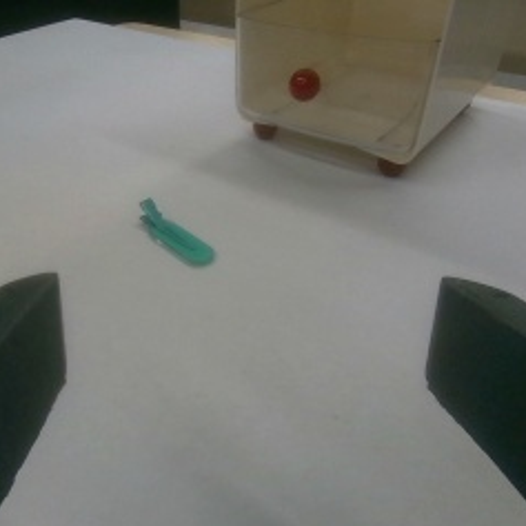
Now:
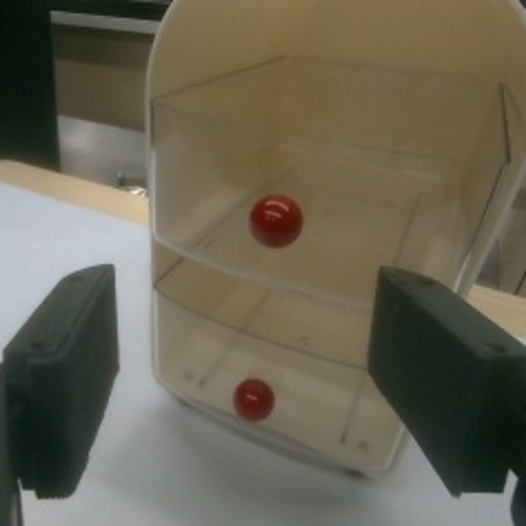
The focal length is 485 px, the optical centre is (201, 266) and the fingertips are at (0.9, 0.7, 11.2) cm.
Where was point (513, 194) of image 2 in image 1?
out of view
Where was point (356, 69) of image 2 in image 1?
out of view
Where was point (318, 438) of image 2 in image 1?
[360, 138]
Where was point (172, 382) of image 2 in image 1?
[250, 109]
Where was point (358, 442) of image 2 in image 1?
[393, 144]
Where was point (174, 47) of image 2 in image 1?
out of view
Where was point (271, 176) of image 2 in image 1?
out of view
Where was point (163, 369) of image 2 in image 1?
[244, 100]
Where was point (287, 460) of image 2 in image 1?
[337, 168]
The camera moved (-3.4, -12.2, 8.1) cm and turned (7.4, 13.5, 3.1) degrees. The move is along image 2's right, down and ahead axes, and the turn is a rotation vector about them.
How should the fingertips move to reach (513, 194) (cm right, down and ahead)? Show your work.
Same point in image 1: out of view, so can't triangulate
Depth by eye ≈ 14.0 cm
Right of the camera = (x - centre x) × depth / focal length = (513 - 201) × 14.0 / 485 = 9.0 cm
Down from the camera = (y - centre y) × depth / focal length = (194 - 266) × 14.0 / 485 = -2.1 cm
Offset = (right, down, depth) - fingertips = (9.0, -2.1, 14.0) - (0.9, 0.7, 11.2) = (8.1, -2.8, 2.8) cm
Between the fingers? no
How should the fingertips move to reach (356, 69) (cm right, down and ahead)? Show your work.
Same point in image 1: out of view, so can't triangulate
Depth by eye ≈ 27.5 cm
Right of the camera = (x - centre x) × depth / focal length = (356 - 201) × 27.5 / 485 = 8.8 cm
Down from the camera = (y - centre y) × depth / focal length = (69 - 266) × 27.5 / 485 = -11.2 cm
Offset = (right, down, depth) - fingertips = (8.8, -11.2, 27.5) - (0.9, 0.7, 11.2) = (7.9, -11.9, 16.3) cm
Between the fingers? no
